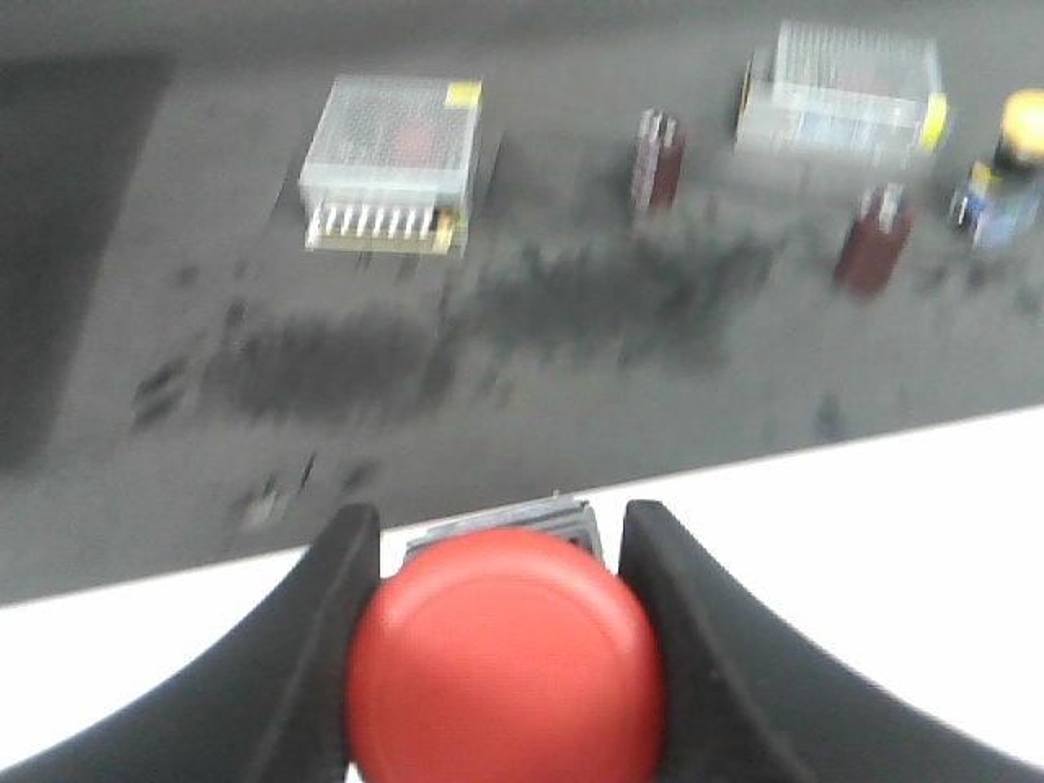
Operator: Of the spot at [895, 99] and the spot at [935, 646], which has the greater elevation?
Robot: the spot at [895, 99]
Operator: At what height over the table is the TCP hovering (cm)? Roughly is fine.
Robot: 21 cm
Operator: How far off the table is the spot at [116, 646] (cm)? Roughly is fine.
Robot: 2 cm
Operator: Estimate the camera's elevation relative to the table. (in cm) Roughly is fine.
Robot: 32 cm
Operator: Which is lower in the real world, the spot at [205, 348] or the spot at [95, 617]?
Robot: the spot at [205, 348]
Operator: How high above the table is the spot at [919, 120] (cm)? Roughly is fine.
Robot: 3 cm
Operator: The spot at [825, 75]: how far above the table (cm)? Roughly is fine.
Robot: 4 cm
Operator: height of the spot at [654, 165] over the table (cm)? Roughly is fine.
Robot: 3 cm
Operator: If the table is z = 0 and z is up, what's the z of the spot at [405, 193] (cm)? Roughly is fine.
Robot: 3 cm
